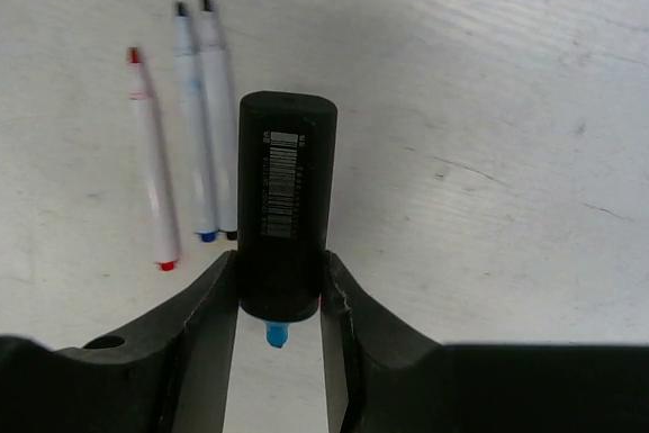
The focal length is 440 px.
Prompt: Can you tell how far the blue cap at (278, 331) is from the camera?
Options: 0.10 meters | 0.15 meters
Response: 0.15 meters

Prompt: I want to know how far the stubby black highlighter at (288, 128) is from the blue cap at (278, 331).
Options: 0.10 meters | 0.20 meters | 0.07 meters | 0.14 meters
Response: 0.07 meters

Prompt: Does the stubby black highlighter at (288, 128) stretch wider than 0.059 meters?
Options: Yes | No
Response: No

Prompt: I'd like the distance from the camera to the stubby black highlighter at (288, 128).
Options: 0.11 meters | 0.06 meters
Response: 0.11 meters

